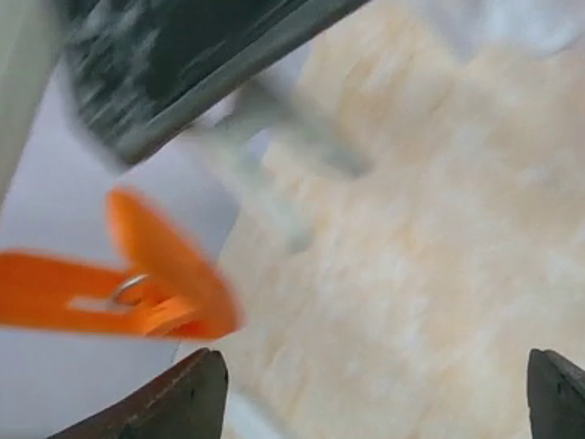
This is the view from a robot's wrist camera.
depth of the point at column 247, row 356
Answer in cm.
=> I'd say 64.4 cm.
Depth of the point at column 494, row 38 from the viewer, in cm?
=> The camera is 49.0 cm from the point at column 494, row 38.
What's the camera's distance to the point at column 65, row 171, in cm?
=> I'd estimate 62.0 cm.
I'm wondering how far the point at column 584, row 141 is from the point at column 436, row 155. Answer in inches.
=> About 4.8 in apart.
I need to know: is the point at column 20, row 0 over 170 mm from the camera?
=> No
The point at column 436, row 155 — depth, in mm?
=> The camera is 511 mm from the point at column 436, row 155.
